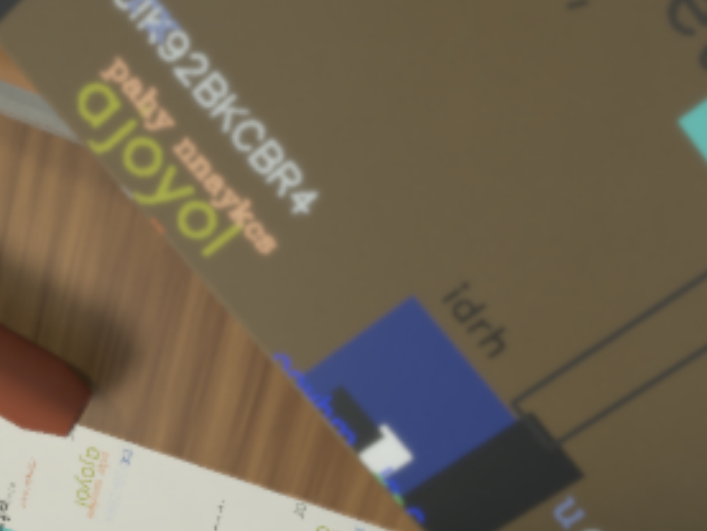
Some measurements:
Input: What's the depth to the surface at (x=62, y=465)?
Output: roughly 113.5 centimetres
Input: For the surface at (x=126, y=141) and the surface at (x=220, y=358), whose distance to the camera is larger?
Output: the surface at (x=220, y=358)
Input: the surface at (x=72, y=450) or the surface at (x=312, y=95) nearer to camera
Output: the surface at (x=312, y=95)
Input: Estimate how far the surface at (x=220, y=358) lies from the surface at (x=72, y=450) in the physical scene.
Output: roughly 101.2 centimetres
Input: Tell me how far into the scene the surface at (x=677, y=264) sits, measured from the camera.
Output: roughly 8.5 centimetres
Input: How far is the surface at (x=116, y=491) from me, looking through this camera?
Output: roughly 113.7 centimetres
